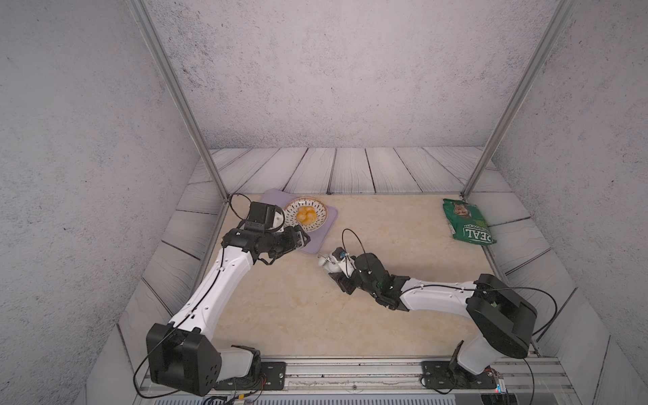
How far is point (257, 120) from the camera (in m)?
0.989
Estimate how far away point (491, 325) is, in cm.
44.2
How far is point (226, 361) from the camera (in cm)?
53.6
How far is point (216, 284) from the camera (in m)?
0.472
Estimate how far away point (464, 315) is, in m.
0.503
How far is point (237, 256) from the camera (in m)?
0.523
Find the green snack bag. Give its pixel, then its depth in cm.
(468, 223), 106.0 cm
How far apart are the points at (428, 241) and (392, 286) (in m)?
0.479
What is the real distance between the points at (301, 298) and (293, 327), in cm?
9.8
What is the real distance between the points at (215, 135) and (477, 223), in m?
1.138
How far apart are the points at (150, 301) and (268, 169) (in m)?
0.663
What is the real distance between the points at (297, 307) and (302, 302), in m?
0.023
